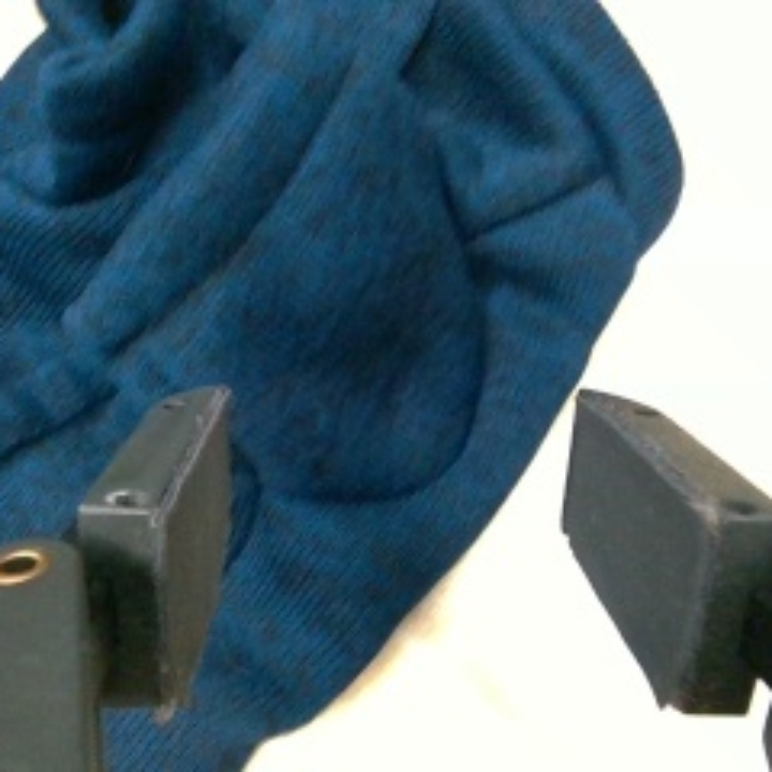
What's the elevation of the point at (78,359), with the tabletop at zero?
1.6 cm
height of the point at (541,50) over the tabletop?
3.8 cm
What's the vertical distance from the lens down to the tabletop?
15.9 cm
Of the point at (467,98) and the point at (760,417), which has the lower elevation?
the point at (760,417)
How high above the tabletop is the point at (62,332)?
1.6 cm
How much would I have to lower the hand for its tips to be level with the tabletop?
5.4 cm
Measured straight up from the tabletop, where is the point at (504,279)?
1.7 cm
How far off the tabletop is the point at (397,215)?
3.0 cm
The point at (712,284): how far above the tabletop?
0.0 cm
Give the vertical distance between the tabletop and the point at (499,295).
1.5 cm
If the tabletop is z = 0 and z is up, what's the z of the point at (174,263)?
3.0 cm
